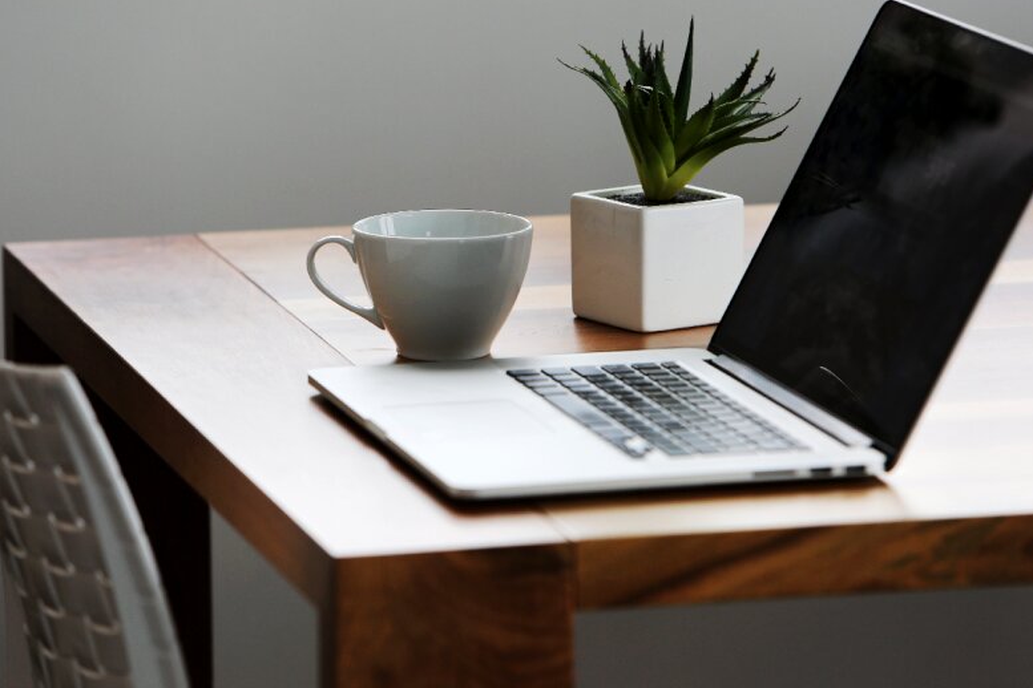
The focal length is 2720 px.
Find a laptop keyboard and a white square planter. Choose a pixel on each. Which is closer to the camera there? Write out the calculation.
Laptop keyboard: at (654, 409), depth ≈ 133.9 cm
White square planter: at (654, 259), depth ≈ 154.8 cm
Compare the depths: 133.9 < 154.8
Closer: laptop keyboard
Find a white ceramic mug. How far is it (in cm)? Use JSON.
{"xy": [435, 276], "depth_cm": 146.2}
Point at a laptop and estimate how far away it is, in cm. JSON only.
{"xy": [789, 307], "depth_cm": 142.5}
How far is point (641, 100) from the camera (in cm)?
156.6
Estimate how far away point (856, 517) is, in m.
1.208
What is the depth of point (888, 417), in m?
1.290
